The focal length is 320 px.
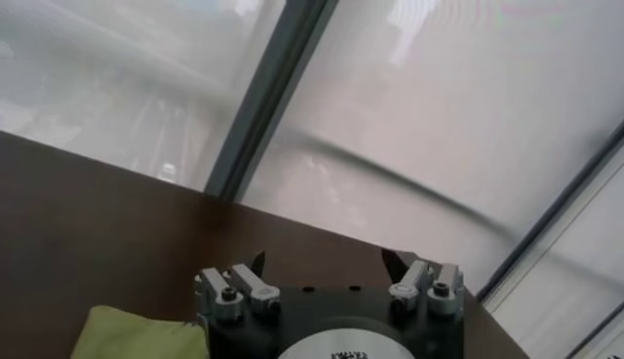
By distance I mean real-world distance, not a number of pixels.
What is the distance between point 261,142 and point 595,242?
1412 mm

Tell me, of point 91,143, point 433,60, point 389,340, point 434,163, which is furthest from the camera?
point 434,163

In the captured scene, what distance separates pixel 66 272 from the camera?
0.350 meters

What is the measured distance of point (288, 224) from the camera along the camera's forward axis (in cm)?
67.2

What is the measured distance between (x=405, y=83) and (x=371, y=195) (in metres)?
0.325

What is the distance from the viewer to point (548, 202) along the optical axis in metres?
1.155

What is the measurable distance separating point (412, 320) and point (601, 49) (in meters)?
1.210

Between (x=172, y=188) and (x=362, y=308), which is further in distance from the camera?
(x=172, y=188)

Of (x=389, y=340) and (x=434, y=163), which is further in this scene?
(x=434, y=163)

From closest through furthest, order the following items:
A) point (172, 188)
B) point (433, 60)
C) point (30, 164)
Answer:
point (30, 164) < point (172, 188) < point (433, 60)

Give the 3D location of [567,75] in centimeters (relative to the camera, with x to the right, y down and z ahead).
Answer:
(76.0, -31.3, 94.7)

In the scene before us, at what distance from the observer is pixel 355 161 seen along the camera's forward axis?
2.900 ft

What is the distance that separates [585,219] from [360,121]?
1036 mm

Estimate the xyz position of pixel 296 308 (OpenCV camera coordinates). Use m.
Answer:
(-0.008, 0.061, 0.153)

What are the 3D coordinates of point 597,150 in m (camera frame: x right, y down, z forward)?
(0.993, -0.105, 1.110)

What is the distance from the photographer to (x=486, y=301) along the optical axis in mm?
1243

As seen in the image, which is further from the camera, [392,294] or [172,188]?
[172,188]

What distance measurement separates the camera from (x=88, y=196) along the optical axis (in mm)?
460

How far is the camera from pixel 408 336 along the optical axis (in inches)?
5.40

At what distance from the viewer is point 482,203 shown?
3.525 feet

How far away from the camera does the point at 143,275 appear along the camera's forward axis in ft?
1.295

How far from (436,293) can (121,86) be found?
27.94 inches

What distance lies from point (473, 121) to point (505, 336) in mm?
566
